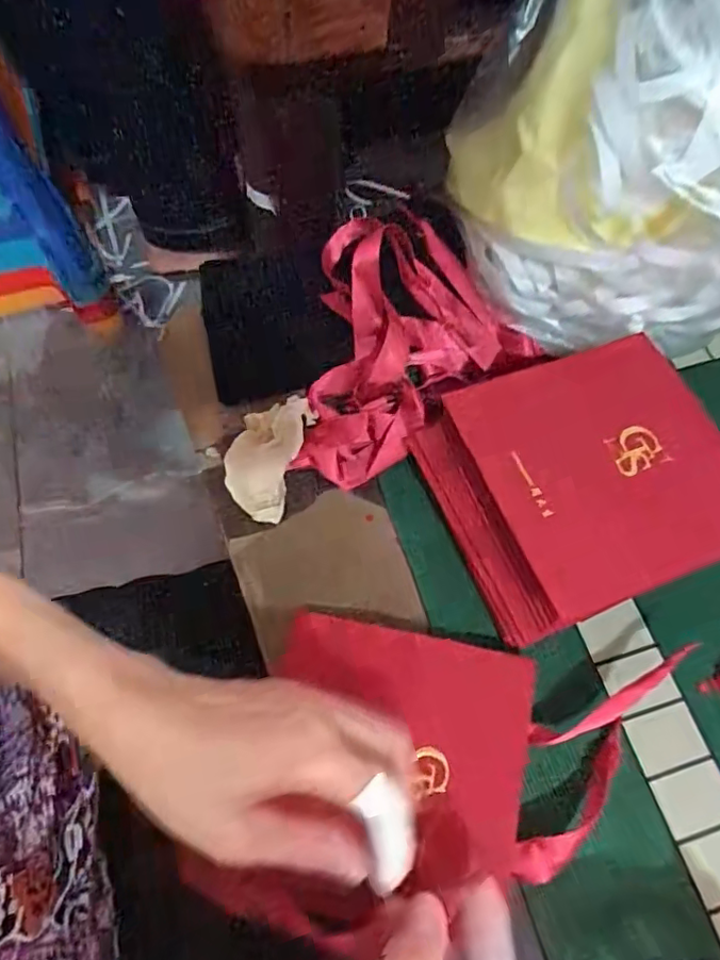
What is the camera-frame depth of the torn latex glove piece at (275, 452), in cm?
39.5
